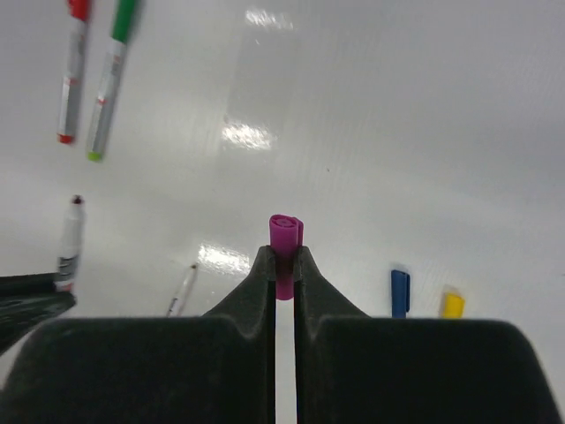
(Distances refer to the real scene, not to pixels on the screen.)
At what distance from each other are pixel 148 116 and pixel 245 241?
5.15 inches

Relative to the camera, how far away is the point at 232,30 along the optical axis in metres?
0.26

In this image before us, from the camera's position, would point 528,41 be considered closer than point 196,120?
Yes

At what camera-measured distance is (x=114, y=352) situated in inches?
1.30

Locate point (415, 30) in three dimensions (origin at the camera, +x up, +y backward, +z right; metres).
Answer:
(0.127, -0.235, 0.087)

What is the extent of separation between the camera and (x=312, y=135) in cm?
26.2

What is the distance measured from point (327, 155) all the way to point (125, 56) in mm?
182

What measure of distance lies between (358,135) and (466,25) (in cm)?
9.9

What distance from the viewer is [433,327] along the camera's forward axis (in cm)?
3.4

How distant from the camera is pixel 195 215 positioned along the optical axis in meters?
0.29

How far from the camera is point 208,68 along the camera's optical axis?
267mm

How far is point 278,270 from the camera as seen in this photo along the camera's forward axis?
12.2 centimetres

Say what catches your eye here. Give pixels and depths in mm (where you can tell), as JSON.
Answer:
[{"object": "red cap", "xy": [79, 8]}, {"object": "purple cap", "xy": [285, 235], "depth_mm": 136}, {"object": "green cap", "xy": [124, 20], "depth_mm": 265}]

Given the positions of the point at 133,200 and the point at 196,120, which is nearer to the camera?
the point at 196,120

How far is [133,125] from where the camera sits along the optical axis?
0.29m

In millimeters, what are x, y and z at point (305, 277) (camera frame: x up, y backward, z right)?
(-18, -105, 5)

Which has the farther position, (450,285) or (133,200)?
(133,200)
